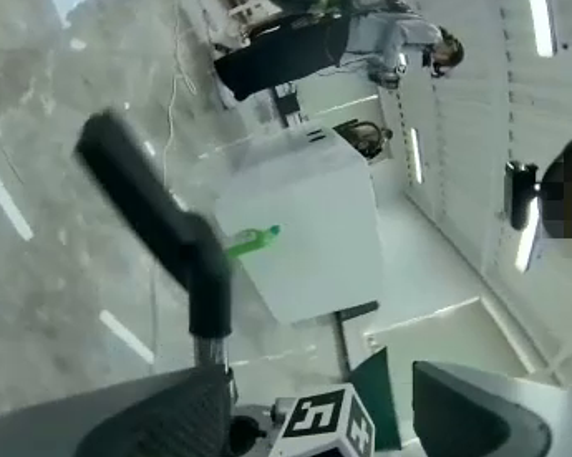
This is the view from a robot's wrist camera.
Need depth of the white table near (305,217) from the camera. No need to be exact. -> approx. 869mm
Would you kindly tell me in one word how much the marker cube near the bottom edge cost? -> Unknown
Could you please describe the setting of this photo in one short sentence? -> It is a brightly lit indoor space with a smooth greyish floor and long ceiling lights.
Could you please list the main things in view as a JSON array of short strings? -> ["person", "green object", "white surface", "black-and-white marker cube", "gripper parts", "ceiling lights", "floor", "cable"]
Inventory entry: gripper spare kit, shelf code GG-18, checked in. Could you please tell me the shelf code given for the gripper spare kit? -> The shelf code is GG-18.
